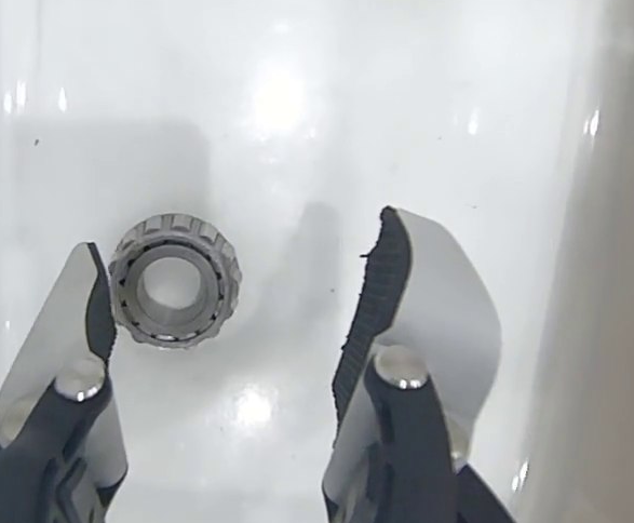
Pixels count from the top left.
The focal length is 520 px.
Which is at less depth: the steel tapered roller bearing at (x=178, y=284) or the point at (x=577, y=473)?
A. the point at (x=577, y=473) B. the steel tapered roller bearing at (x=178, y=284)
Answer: B
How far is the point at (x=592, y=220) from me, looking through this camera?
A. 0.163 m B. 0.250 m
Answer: A
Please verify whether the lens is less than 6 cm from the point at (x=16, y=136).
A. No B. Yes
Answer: A
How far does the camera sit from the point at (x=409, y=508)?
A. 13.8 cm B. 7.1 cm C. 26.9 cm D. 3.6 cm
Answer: B
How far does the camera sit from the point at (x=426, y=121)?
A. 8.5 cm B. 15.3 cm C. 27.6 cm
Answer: B
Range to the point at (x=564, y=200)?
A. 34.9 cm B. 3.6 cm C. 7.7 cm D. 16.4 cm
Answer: D
